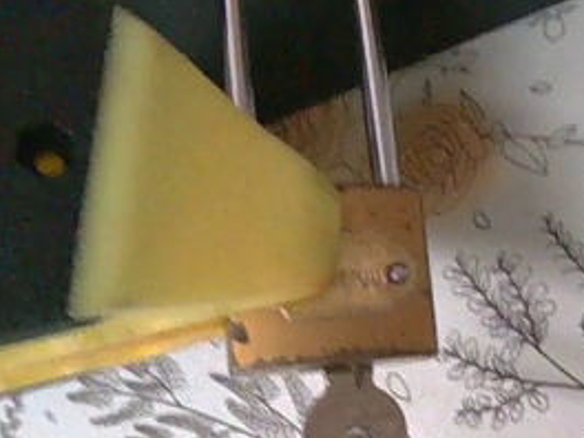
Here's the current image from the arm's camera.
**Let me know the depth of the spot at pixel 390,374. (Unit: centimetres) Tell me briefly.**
The depth of the spot at pixel 390,374 is 17.0cm.

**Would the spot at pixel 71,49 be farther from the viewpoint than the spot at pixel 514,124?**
No

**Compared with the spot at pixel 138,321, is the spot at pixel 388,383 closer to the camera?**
No

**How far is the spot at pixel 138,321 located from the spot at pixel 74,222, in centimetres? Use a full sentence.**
Between the spot at pixel 138,321 and the spot at pixel 74,222, the distance is 1.5cm.

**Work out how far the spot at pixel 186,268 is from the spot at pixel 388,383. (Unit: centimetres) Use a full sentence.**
Taking depth into account, the spot at pixel 186,268 and the spot at pixel 388,383 are 7.9cm apart.

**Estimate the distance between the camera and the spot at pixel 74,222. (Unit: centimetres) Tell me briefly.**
The spot at pixel 74,222 sits 9.6cm from the camera.

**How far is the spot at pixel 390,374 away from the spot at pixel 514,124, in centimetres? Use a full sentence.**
The actual distance between the spot at pixel 390,374 and the spot at pixel 514,124 is close to 5.6cm.

